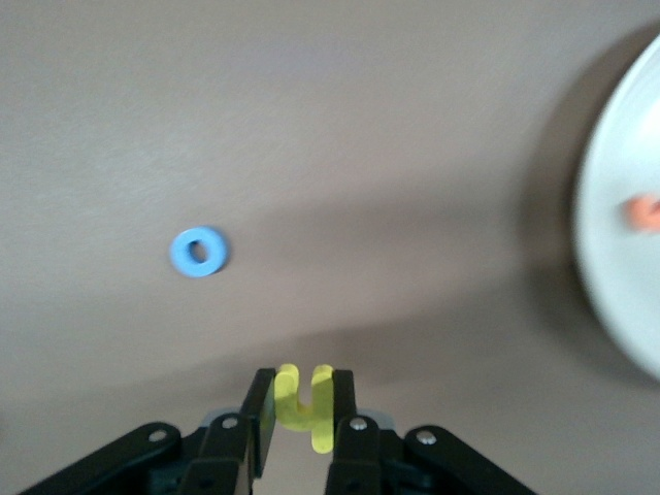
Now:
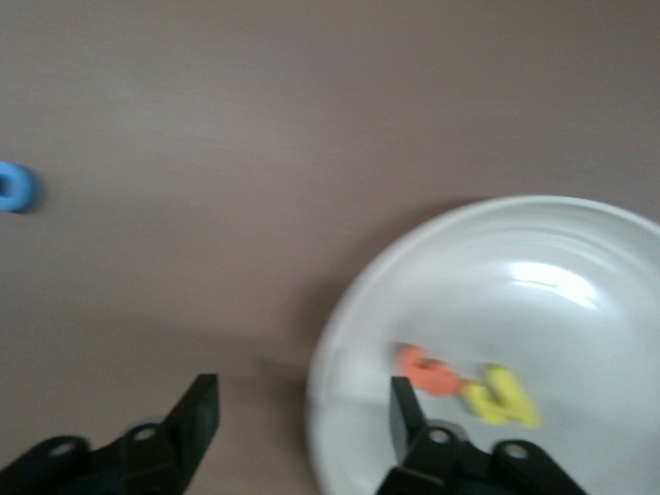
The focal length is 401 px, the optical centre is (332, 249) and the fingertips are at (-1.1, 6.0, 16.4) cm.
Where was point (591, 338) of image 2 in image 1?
out of view
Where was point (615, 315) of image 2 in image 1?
out of view
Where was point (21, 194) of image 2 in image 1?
[217, 251]
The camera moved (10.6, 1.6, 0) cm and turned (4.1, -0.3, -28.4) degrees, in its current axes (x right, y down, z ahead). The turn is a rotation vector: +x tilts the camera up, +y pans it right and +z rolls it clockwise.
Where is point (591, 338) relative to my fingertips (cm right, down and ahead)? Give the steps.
In image 1: out of view, so can't triangulate
Depth ≈ 19.3 cm
Right of the camera ≈ 12.6 cm
Down from the camera ≈ 4.4 cm
From the fingertips = (right, down, depth) - fingertips = (12.6, 4.4, 19.3) - (-1.1, 6.0, 16.4) = (13.7, -1.6, 2.9) cm
If I closed now, would that point be between the fingertips? no
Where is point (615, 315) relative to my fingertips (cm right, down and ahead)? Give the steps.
In image 1: out of view, so can't triangulate
Depth ≈ 19.0 cm
Right of the camera ≈ 13.6 cm
Down from the camera ≈ 3.2 cm
From the fingertips = (right, down, depth) - fingertips = (13.6, 3.2, 19.0) - (-1.1, 6.0, 16.4) = (14.7, -2.8, 2.6) cm
If I closed now, would that point be between the fingertips? no
